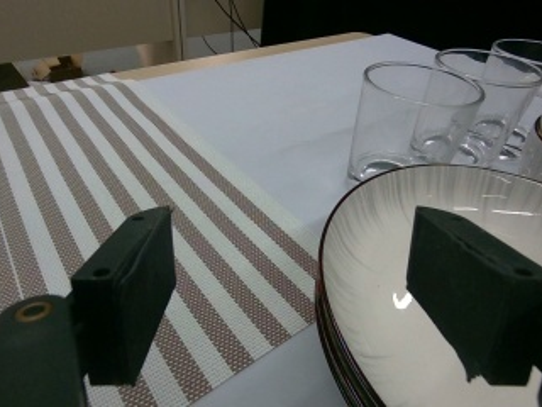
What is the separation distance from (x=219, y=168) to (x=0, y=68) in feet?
5.932

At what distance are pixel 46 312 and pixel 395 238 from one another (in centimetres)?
18.3

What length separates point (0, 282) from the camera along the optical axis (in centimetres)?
19.5

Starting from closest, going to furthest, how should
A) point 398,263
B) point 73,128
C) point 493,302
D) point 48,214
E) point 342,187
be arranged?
point 493,302 → point 398,263 → point 48,214 → point 342,187 → point 73,128

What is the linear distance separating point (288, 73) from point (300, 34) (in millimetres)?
1293

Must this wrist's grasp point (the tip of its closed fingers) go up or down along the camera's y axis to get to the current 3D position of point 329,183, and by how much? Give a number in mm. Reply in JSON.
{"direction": "up", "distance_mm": 23}

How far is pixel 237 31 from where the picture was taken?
70.34 inches

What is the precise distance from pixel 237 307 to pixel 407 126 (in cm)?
14.3

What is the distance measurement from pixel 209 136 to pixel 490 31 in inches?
46.02

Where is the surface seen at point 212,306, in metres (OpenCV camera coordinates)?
(-0.031, 0.054, 0.194)

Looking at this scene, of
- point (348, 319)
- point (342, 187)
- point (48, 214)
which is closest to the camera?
point (348, 319)

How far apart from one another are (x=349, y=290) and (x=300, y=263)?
0.052 m

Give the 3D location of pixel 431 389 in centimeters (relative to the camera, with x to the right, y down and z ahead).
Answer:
(6.9, 8.0, 15.8)

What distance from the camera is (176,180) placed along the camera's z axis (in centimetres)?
27.7

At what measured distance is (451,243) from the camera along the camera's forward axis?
75mm

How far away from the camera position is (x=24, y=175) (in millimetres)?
269

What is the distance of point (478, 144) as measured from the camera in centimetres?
28.4

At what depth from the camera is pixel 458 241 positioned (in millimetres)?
73

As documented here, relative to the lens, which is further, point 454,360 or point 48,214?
point 48,214

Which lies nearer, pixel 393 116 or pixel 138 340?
pixel 138 340

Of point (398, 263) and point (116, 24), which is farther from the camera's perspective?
point (116, 24)

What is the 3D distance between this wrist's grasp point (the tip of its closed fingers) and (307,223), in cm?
13.7

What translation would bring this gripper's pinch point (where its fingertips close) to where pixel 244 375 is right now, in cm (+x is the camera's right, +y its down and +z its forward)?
(-1.9, 7.1, 5.3)

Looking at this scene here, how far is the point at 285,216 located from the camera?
0.831 feet

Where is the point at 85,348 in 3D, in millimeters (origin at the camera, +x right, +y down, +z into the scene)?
(-36, 28, 71)

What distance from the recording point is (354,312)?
0.166 metres

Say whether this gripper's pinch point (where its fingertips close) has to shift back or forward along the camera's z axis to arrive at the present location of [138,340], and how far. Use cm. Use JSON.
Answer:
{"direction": "back", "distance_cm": 3.6}
